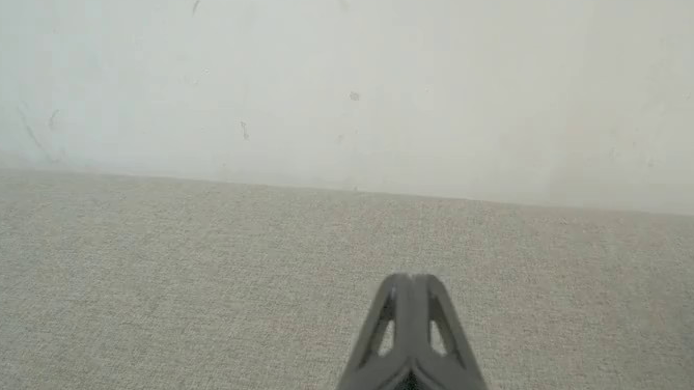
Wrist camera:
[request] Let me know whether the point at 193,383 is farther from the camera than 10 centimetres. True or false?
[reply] true
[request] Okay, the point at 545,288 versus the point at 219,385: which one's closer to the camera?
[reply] The point at 219,385 is closest.
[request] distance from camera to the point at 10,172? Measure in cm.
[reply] The point at 10,172 sits about 51.3 centimetres away.
